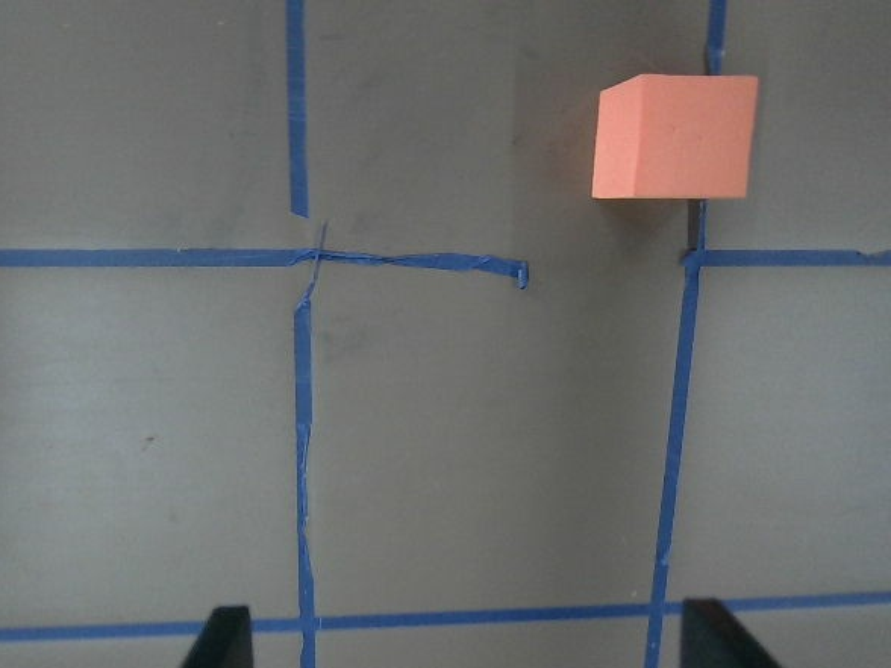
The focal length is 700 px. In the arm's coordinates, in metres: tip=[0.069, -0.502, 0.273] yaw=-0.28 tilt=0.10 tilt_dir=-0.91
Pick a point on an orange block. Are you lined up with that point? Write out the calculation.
Orange block: at (673, 137)
Going straight down, the gripper lands at: (395, 389)
Error right in the picture ≈ 0.140 m
Error up in the picture ≈ 0.136 m
Picture right, in the arm's axes = (cos(yaw), sin(yaw)) = (cos(-0.28), sin(-0.28)) = (0.961, -0.276)
Picture up, in the arm's axes = (-sin(yaw), cos(yaw)) = (0.276, 0.961)
Move = error right × picture right + error up × picture up = 0.140 × (0.961, -0.276) + 0.136 × (0.276, 0.961) = (0.172, 0.092) m
Goal = tip + move = (0.069, -0.502) + (0.172, 0.092) = (0.241, -0.410) m
Length of the move = √(0.172² + 0.092²) = 0.195 m
Lined up (within 0.02 m)? 0.195 ≥ 0.02, so no
